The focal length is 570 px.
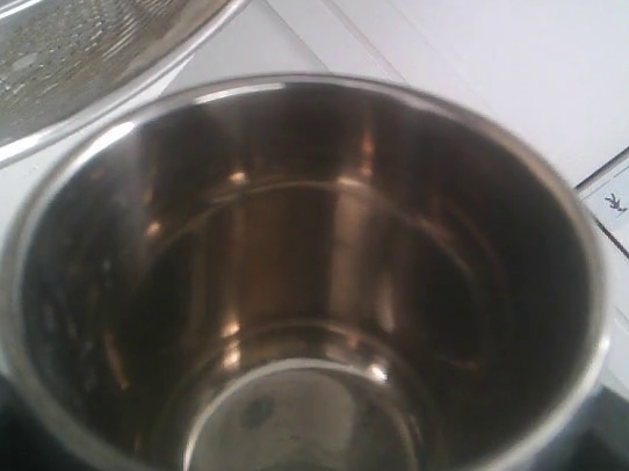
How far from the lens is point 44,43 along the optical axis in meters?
0.171

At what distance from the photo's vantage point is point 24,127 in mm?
158

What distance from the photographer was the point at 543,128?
0.779 m

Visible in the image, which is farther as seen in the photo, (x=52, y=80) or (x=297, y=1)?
(x=297, y=1)

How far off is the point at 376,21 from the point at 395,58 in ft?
0.192

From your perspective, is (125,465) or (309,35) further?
(309,35)

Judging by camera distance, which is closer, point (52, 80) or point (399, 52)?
point (52, 80)

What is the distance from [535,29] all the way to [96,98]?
28.31 inches

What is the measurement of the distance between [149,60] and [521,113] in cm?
70.0

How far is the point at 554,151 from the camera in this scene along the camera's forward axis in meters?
0.784

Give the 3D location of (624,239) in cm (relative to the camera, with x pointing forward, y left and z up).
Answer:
(79.0, -42.0, -0.5)

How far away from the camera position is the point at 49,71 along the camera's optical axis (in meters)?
0.168

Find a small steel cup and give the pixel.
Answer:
(306, 287)

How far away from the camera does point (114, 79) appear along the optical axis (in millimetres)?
173

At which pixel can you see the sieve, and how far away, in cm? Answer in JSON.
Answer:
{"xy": [52, 56], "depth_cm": 17.1}

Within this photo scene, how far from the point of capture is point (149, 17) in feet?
0.597

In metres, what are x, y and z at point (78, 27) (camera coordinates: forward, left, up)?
(0.176, 0.074, 0.065)

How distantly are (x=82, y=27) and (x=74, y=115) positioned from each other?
32mm

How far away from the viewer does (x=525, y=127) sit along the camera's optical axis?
0.786m
